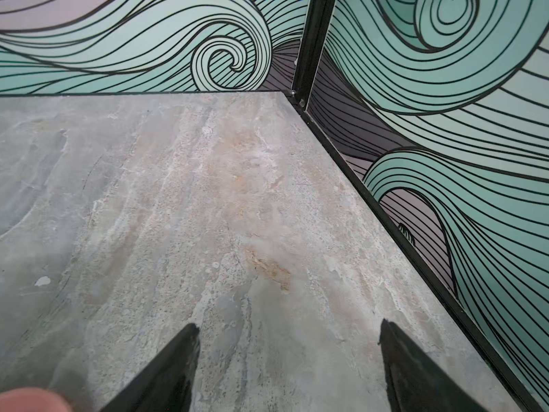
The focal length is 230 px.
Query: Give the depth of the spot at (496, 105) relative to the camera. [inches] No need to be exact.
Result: 9 in.
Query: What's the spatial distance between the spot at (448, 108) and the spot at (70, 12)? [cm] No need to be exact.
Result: 48 cm.
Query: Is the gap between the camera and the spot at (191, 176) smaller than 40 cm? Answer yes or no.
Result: Yes.
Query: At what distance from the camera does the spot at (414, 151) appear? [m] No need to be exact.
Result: 0.30 m.
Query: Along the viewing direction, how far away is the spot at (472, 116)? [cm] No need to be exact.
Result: 24 cm.
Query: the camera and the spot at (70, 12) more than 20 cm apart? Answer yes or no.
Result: Yes.
